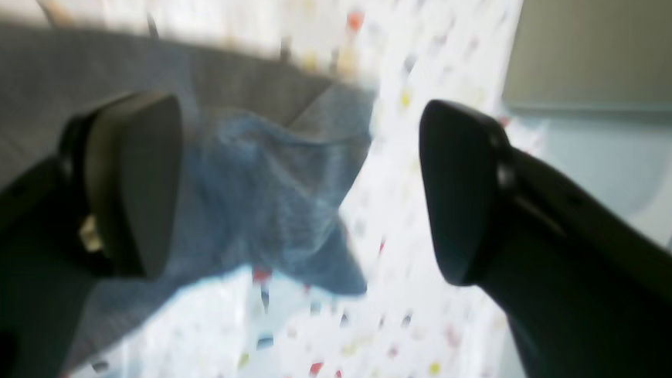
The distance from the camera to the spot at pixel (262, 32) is 25 centimeters.
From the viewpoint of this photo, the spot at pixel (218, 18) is 24 centimeters away.
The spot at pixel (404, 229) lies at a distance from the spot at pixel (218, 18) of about 19 centimeters.
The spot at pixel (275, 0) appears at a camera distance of 25 centimeters.
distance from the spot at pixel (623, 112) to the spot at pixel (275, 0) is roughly 20 centimeters
